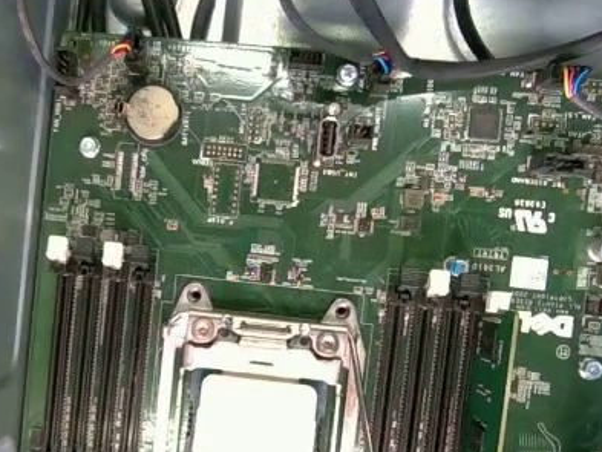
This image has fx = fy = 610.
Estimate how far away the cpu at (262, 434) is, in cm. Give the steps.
Real span ≈ 4.4 cm
Edges: (194, 427), (314, 441)
Span in pixels = √((314 − 194)² + (441 − 427)²) = 121 px
Distance from the camera = focal length × real span ÷ span in pixels = 610 × 4.4 ÷ 121 = 22.2 cm
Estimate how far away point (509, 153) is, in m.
0.222
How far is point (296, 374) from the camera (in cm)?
22.3
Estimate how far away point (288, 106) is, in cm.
22.7
